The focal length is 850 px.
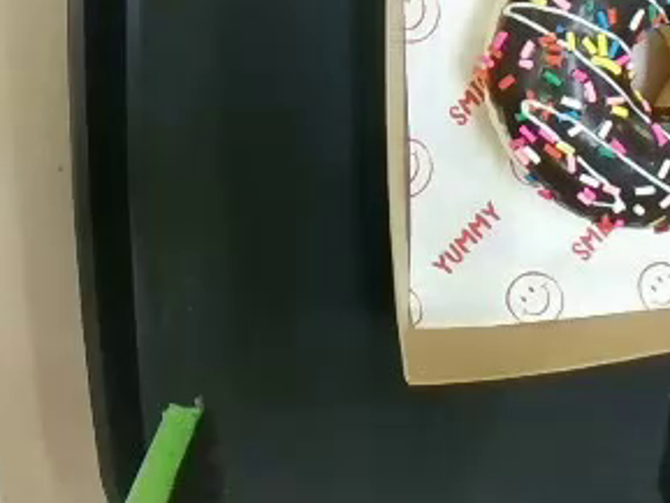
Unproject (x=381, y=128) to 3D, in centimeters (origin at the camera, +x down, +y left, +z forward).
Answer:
(-3.3, -1.2, 22.5)

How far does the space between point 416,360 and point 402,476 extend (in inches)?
1.79

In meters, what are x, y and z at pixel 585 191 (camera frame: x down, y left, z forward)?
(-0.015, -0.065, 0.214)

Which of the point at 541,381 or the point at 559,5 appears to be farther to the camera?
the point at 541,381

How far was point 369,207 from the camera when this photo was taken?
0.23m

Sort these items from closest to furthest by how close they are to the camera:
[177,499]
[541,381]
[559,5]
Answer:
[177,499] → [559,5] → [541,381]

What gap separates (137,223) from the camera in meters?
0.23

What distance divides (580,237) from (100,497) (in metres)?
0.17

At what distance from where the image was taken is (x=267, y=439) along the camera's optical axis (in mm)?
252

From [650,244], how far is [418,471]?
9.9cm

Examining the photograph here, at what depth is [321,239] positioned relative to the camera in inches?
9.21

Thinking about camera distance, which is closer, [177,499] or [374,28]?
[177,499]

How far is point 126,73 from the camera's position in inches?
8.55

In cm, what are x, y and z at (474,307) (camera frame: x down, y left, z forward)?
(1.6, -3.9, 23.8)

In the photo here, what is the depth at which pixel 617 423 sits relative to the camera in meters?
0.25

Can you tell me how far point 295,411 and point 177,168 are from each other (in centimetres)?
8.0

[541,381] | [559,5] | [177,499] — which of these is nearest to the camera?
[177,499]

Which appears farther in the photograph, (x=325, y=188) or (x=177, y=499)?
(x=325, y=188)

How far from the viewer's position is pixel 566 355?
23.8 centimetres

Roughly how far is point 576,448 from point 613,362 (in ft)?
0.11

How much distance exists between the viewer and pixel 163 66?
21.8 centimetres

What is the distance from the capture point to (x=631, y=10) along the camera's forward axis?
19.8 cm

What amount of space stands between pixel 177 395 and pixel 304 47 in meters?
0.11
